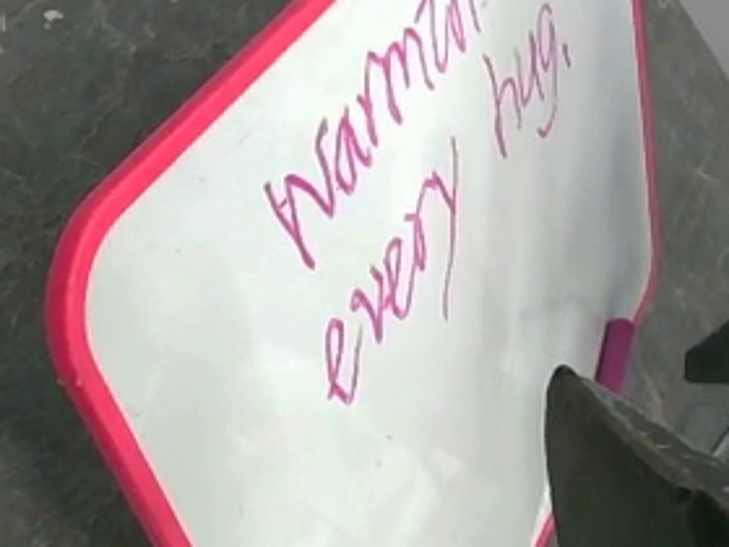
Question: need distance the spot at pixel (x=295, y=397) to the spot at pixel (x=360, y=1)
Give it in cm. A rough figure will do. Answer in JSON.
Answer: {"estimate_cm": 10}

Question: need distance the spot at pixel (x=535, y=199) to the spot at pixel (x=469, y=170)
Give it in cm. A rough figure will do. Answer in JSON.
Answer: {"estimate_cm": 6}

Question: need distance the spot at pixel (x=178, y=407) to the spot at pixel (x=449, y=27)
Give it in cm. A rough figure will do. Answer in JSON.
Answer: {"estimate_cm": 15}

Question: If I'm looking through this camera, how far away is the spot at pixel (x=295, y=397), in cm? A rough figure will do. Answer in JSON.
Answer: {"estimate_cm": 26}

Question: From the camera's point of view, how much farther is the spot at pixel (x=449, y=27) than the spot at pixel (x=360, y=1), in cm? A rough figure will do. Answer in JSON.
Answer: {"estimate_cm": 5}

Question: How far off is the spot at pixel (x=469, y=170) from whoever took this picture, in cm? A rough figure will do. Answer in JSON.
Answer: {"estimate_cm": 33}

